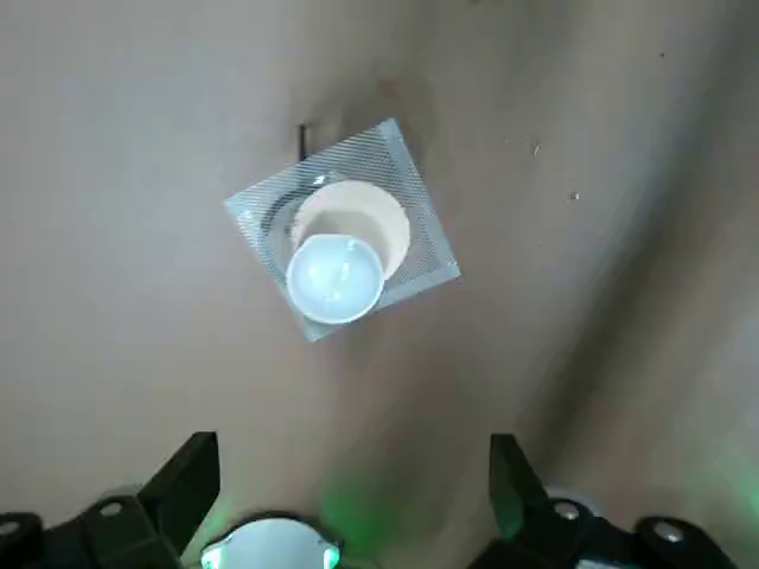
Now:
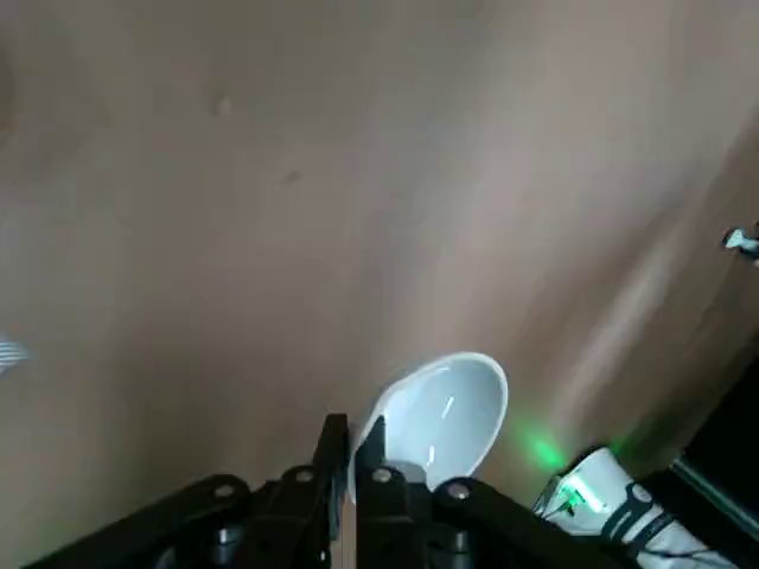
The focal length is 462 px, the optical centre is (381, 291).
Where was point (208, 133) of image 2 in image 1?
[522, 165]
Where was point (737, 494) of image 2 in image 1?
out of view
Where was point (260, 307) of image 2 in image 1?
[530, 290]
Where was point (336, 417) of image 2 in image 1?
on the gripper
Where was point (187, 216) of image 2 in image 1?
[498, 219]
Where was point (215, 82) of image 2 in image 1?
[533, 132]
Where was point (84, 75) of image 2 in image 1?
[464, 131]
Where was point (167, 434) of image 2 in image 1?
[449, 378]
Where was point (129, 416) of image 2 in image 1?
[431, 357]
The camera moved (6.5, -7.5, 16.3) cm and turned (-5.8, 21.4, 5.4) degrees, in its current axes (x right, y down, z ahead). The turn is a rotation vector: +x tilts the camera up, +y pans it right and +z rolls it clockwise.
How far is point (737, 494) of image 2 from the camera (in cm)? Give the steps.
In image 1: out of view, so can't triangulate
Depth ≈ 133.8 cm
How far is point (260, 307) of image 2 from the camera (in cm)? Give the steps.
In image 1: (530, 290)
Lens distortion: small
Without the rotation = (530, 290) rotated by (5.8, -21.4, -5.4) degrees = (350, 238)
Shift in x = 350 - 260 = 90 px
Pixels from centre = 350 - 381 = -31 px
Depth = (focal length · move right - pixels from centre · move ahead) / shift = (462 · 6.5 - (-31) · 16.3) / 90 = (3003 - (-505.3)) / 90 = 3508.3 / 90 = 39.0 cm
